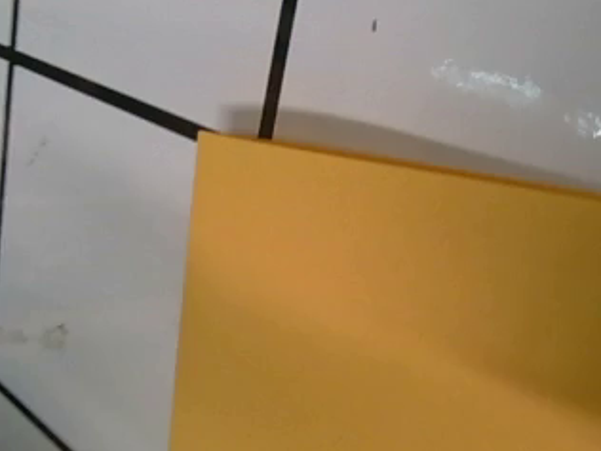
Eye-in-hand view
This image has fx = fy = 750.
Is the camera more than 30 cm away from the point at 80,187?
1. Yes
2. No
2

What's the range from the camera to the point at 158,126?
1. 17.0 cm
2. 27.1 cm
1

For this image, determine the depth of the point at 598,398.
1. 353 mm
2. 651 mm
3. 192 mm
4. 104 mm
4

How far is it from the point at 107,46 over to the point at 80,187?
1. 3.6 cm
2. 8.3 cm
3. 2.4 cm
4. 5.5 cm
1

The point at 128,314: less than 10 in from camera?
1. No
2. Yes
2

